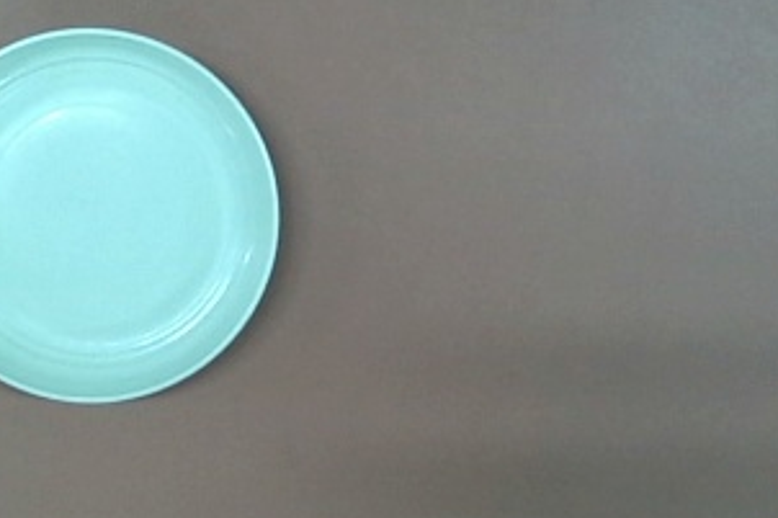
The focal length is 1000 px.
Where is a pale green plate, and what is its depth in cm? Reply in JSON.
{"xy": [88, 184], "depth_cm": 54.3}
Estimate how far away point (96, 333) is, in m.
0.552
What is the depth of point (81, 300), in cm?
55.0
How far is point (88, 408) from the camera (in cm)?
56.3
